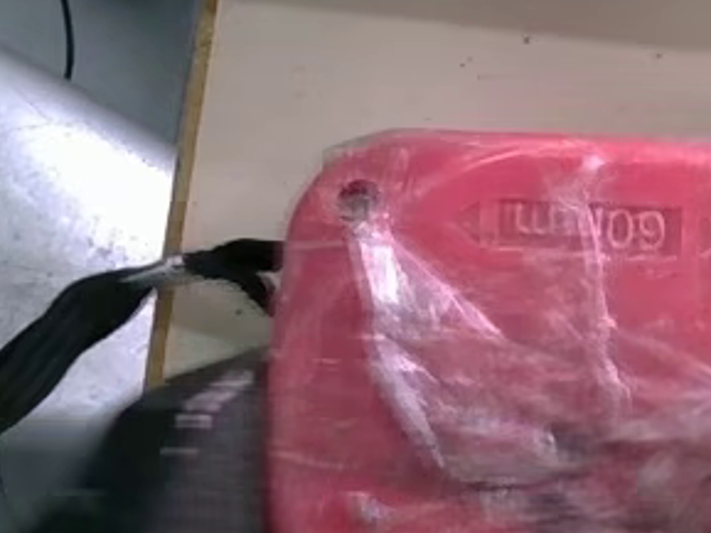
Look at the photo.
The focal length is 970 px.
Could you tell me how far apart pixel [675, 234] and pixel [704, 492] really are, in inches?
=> 0.9
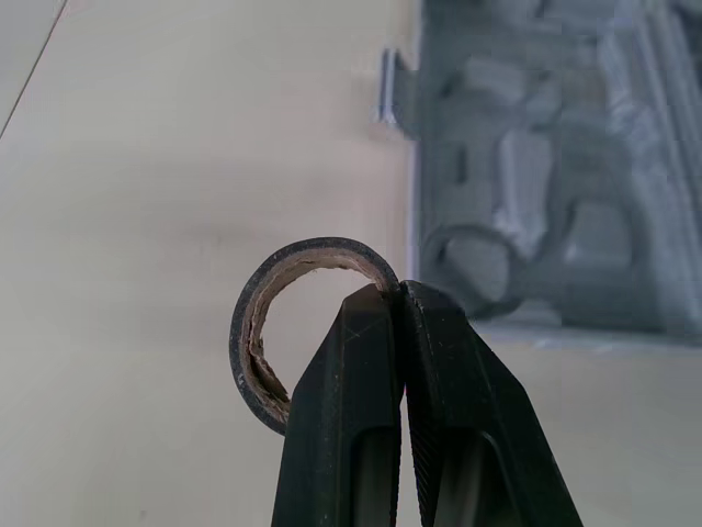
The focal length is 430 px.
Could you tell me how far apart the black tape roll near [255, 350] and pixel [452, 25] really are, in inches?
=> 8.5
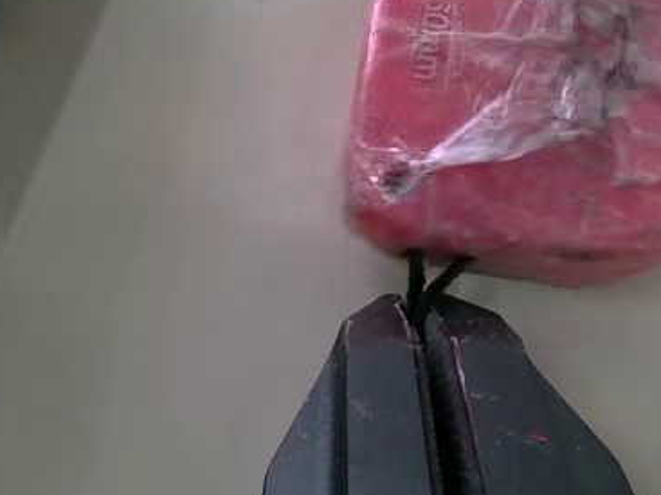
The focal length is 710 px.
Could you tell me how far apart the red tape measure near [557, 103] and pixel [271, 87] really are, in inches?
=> 1.8
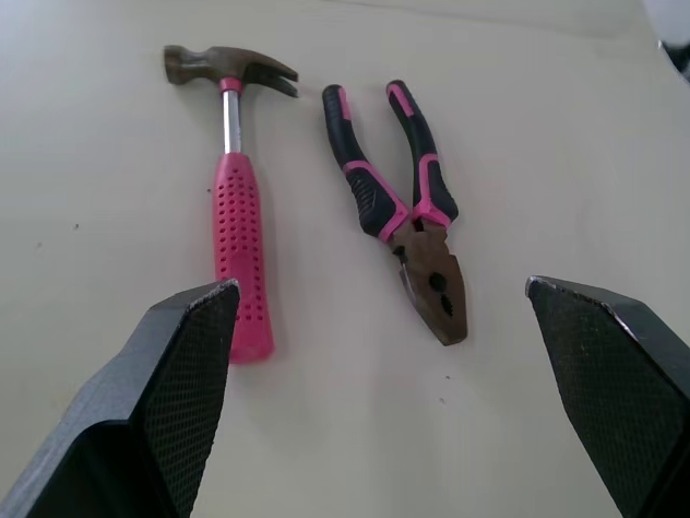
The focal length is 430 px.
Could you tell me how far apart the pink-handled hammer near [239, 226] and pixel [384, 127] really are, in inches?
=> 4.2
